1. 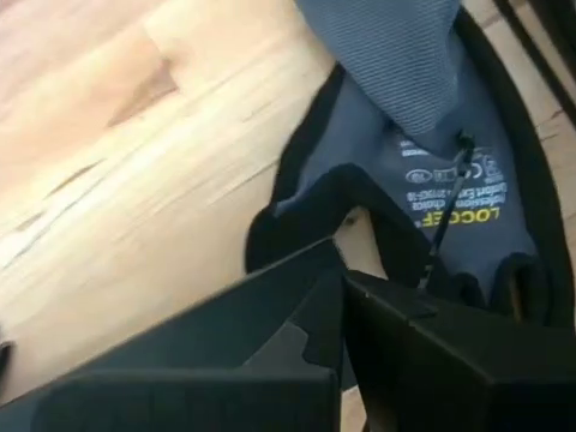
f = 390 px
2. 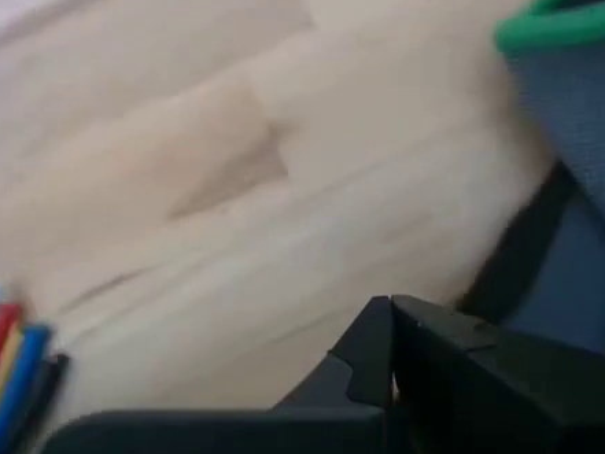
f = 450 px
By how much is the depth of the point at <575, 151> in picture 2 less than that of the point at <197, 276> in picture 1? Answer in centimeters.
8.8 cm.
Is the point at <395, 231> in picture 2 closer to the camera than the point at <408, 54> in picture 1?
Yes.
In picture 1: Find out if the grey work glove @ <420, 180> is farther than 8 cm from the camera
Yes.
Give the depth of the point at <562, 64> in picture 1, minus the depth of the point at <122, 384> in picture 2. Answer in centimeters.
3.0 cm.
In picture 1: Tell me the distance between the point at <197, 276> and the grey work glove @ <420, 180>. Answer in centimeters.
10.9 cm.
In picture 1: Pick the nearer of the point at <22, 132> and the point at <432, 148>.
The point at <432, 148>.
